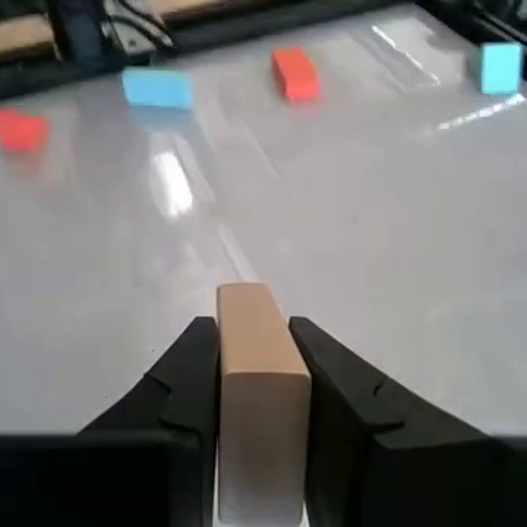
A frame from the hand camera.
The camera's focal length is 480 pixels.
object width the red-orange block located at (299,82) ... 3.4 cm
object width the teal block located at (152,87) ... 3.3 cm
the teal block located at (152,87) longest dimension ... 6.4 cm
